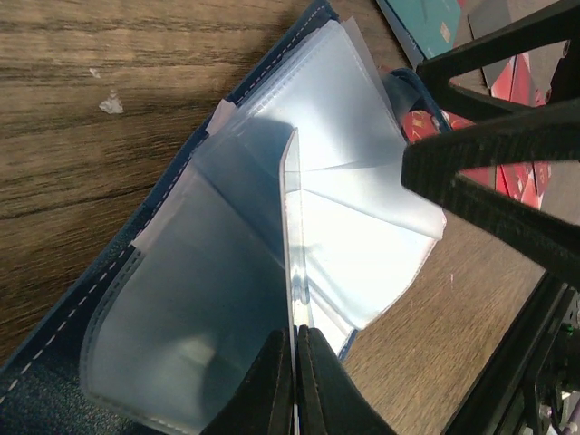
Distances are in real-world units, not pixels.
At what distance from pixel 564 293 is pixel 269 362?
481 mm

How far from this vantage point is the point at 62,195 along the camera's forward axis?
80mm

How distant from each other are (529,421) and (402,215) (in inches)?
11.88

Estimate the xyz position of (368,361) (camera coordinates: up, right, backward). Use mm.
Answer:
(-63, 34, -159)

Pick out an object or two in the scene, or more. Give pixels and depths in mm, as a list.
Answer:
- card holder (208, 299): 101 mm

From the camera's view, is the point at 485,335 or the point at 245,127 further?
the point at 485,335

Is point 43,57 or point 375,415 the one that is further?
point 43,57

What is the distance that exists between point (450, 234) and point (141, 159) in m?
0.19

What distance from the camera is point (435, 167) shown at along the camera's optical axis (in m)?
0.10

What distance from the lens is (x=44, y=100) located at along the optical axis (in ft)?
0.26

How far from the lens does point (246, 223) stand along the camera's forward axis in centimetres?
10.7

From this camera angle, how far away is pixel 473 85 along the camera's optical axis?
243mm

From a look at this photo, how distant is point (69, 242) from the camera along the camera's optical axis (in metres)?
0.08

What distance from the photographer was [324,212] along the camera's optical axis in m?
0.12

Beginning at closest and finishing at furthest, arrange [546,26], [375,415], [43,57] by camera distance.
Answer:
[375,415], [43,57], [546,26]

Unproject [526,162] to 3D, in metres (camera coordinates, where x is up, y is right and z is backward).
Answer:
(0.014, 0.058, -0.088)

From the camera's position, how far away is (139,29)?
92mm
